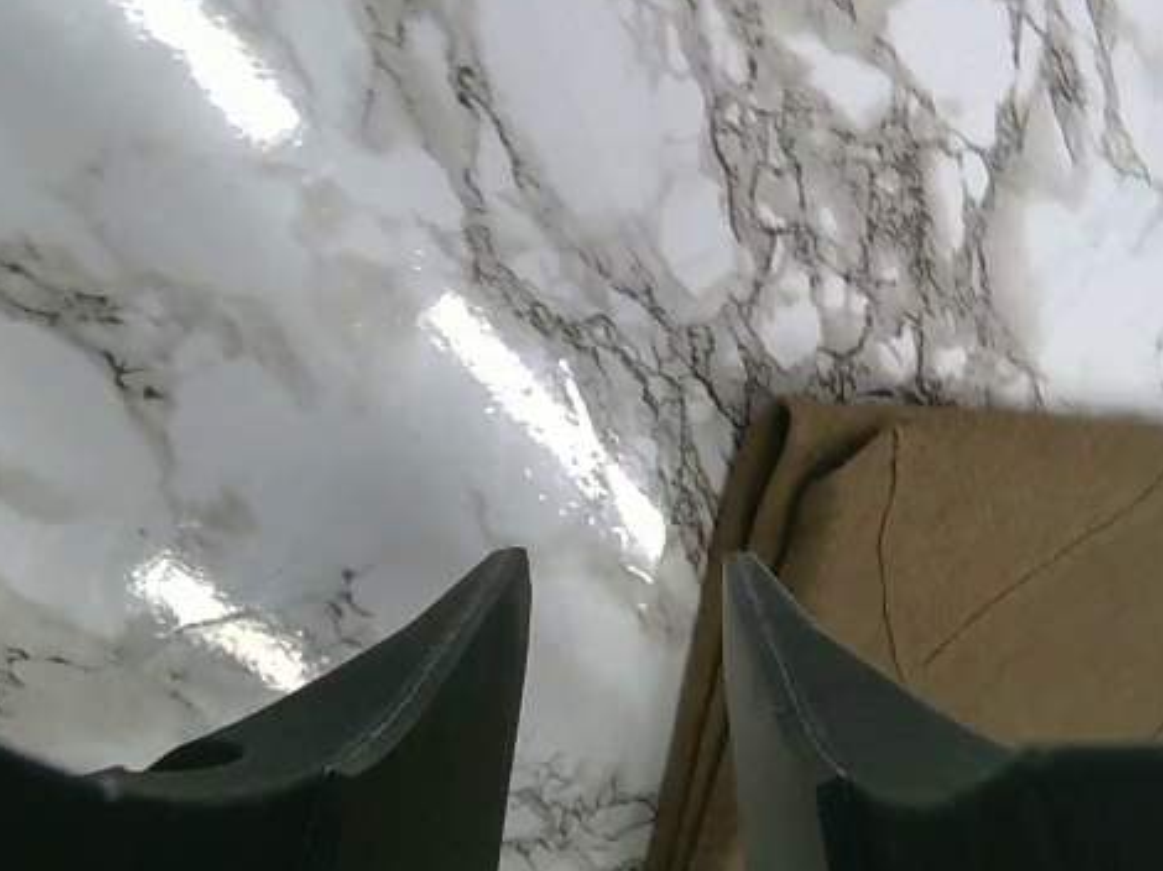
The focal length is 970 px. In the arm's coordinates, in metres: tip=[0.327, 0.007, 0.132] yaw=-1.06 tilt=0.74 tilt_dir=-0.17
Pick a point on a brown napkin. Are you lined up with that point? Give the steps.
Brown napkin: at (1008, 557)
Where the gripper would land if it went straight down: (412, 404)
Error right in the image ~ 0.211 m
Error up in the image ~ -0.084 m
Image right, in the arm's axes = (cos(yaw), sin(yaw)) = (cos(-1.06), sin(-1.06)) = (0.489, -0.872)
Image up, in the arm's axes = (-sin(yaw), cos(yaw)) = (0.872, 0.489)
Move = error right * image right + error up * image up = 0.211 * (0.489, -0.872) + (-0.084) * (0.872, 0.489) = (0.030, -0.225) m
Goal = tip + move = (0.327, 0.007) + (0.030, -0.225) = (0.357, -0.218) m
Distance to move = sqrt(0.030**2 + (-0.225)**2) = 0.227 m
Lined up (within 0.02 m)? 0.227 >= 0.02, so no
